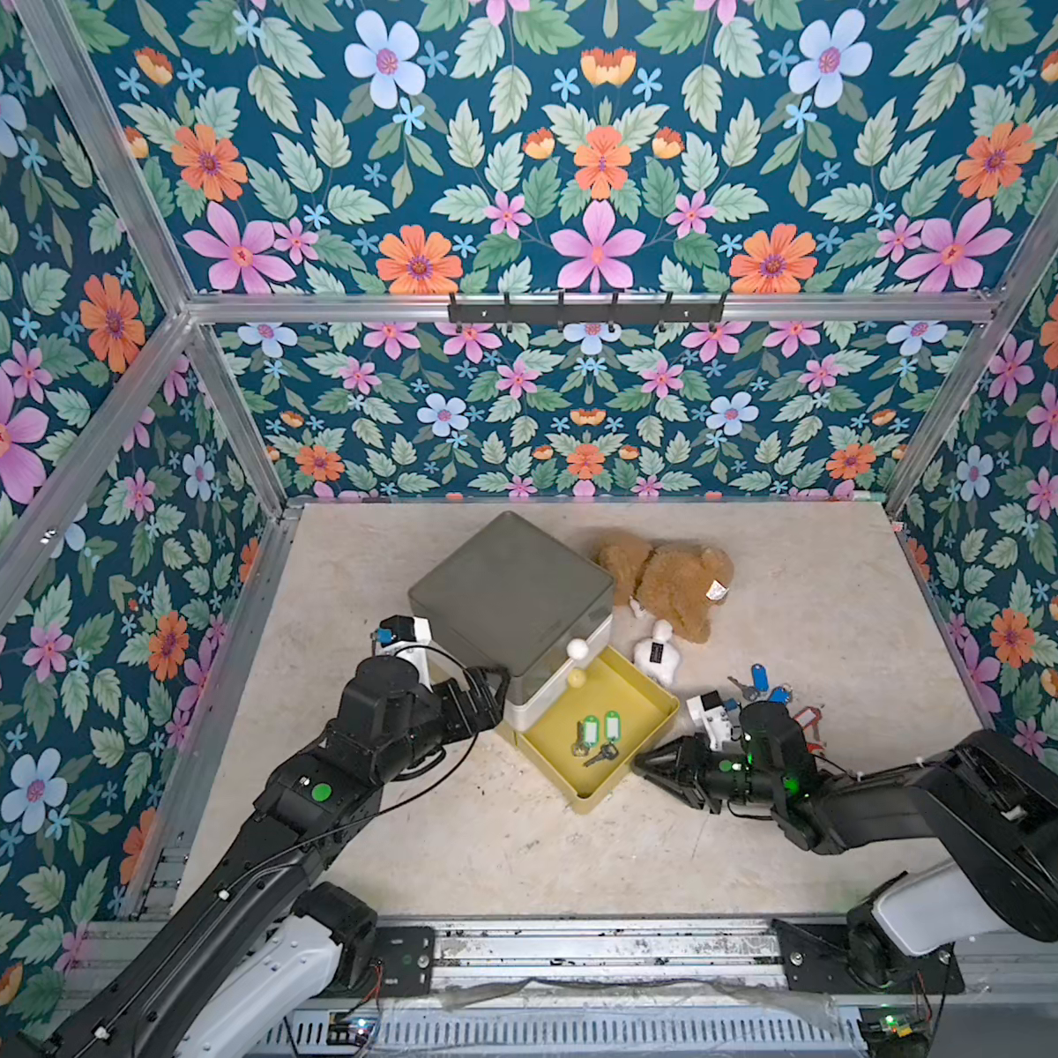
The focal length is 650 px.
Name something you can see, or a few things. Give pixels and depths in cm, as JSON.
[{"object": "brown teddy bear", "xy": [675, 584], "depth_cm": 97.0}, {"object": "black hook rail", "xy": [509, 314], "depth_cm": 94.0}]
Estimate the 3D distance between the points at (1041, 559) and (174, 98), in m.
1.26
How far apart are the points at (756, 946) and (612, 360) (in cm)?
84.4
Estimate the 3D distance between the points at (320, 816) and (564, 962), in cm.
41.5
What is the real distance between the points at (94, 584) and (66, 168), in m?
0.49
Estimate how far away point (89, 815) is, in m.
0.79
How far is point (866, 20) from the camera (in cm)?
70.6
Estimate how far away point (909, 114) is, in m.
0.78
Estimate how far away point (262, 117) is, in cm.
77.1
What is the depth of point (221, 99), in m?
0.76
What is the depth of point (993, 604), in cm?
101.0
